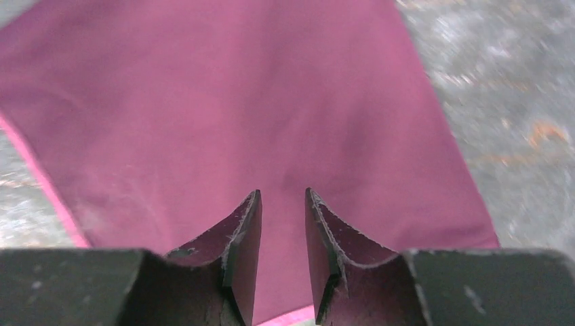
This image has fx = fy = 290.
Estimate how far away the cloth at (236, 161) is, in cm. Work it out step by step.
True size ≈ 28.0 cm
Opposite edges: (28, 161), (464, 161)
Size in pixels = 464 - 28 = 436 px
Distance = focal length * true size / size in pixels = 290 * 28.0 / 436 = 18.6 cm
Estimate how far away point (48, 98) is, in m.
0.189
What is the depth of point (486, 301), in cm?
3.1
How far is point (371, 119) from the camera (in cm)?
16.8
